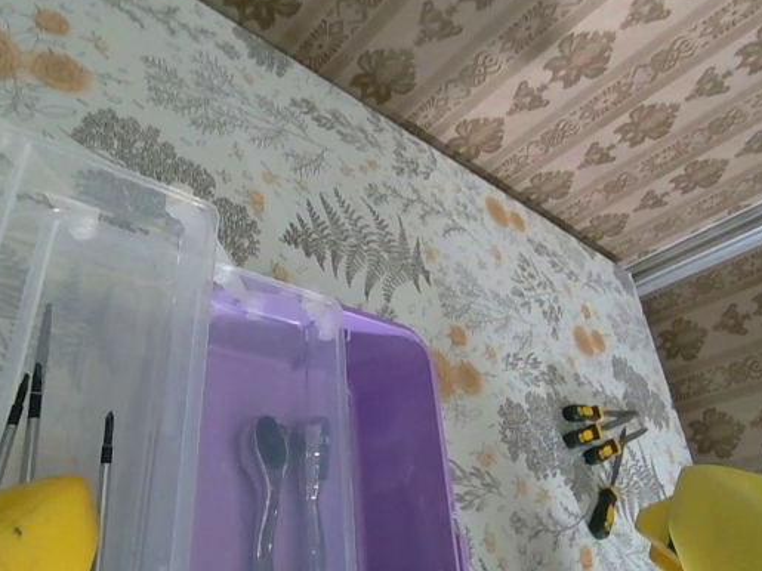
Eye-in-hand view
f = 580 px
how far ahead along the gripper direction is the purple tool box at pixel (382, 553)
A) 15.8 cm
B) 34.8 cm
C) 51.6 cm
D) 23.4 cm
A
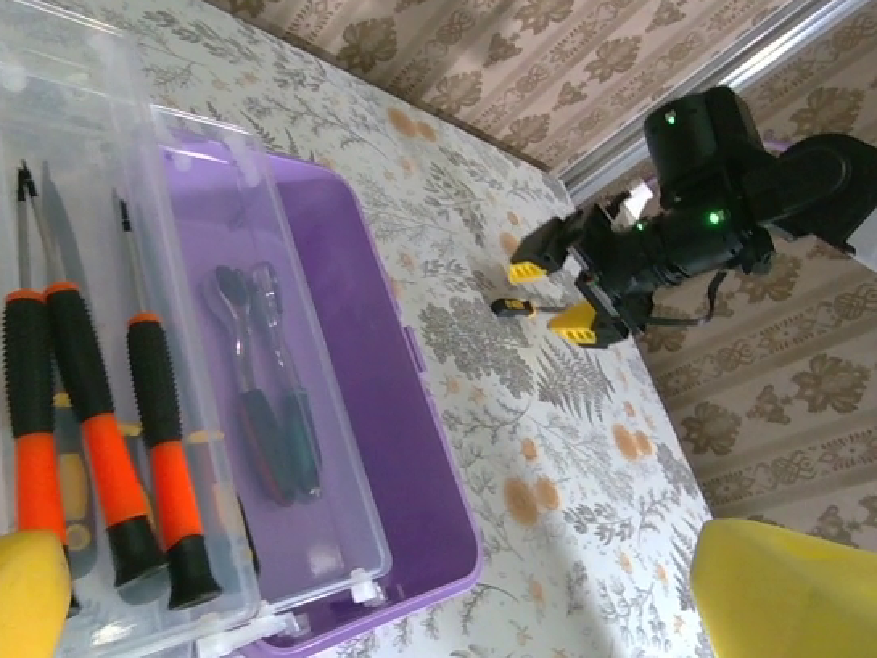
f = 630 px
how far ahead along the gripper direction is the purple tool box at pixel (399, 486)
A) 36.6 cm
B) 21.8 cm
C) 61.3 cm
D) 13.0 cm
B
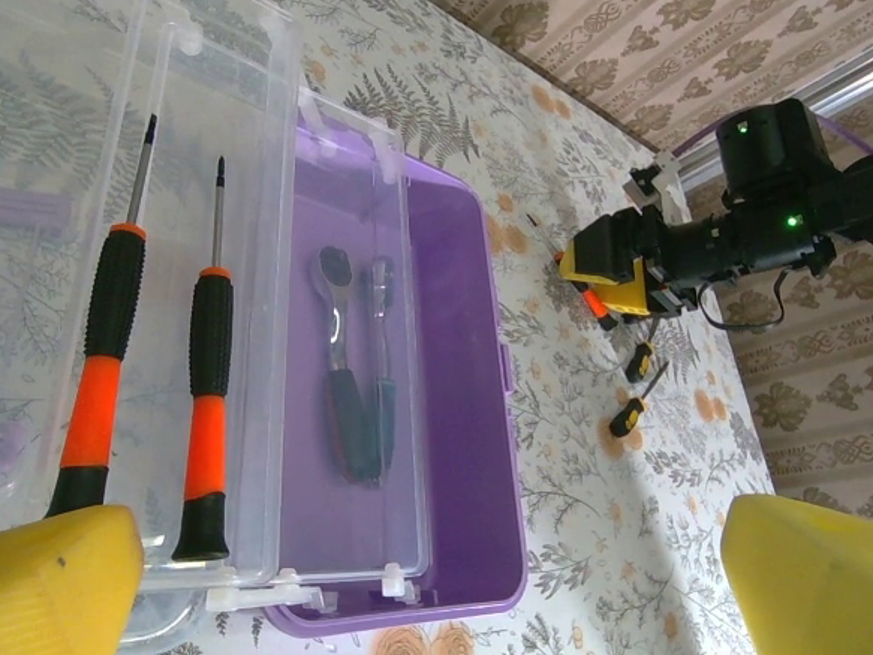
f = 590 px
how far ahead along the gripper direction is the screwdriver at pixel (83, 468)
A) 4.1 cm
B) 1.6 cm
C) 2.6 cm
A
